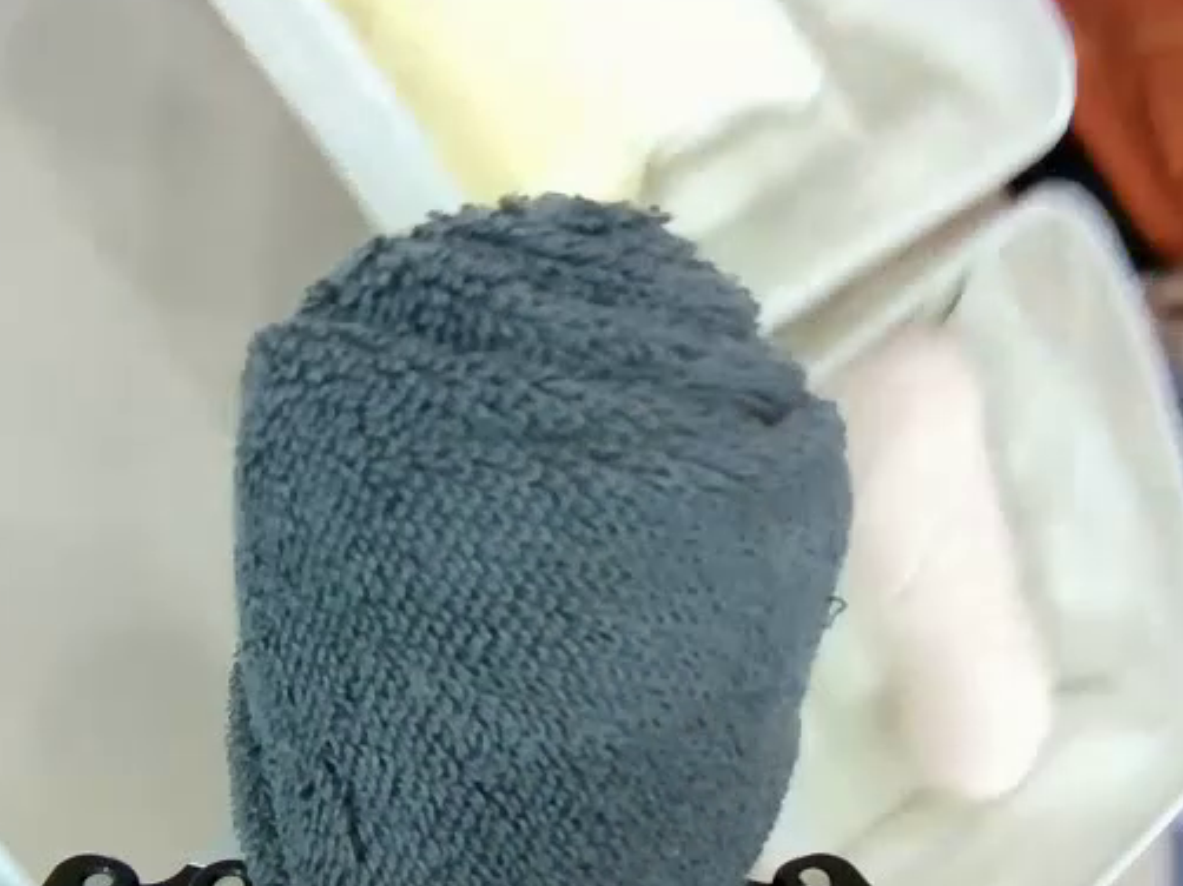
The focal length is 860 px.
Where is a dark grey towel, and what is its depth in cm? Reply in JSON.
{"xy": [547, 496], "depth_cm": 7.3}
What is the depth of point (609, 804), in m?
0.078
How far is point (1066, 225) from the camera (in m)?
0.250
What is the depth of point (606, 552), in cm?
7.3
